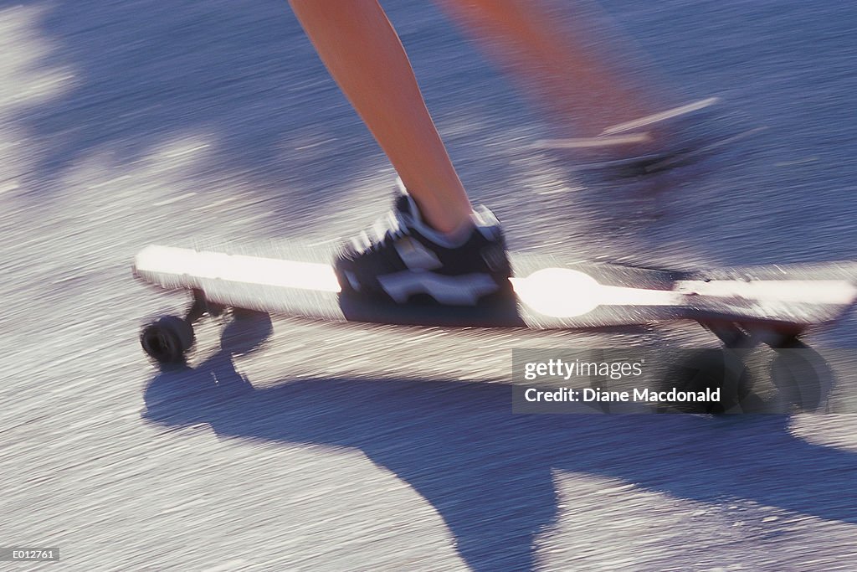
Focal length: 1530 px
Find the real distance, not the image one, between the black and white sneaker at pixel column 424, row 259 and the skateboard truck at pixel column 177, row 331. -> Approximately 0.35m.
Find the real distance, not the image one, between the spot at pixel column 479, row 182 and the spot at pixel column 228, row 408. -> Approximately 0.62m.
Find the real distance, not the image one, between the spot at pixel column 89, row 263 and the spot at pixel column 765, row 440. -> Approximately 1.09m.
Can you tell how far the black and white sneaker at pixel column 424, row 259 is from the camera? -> 1.88m, roughly.
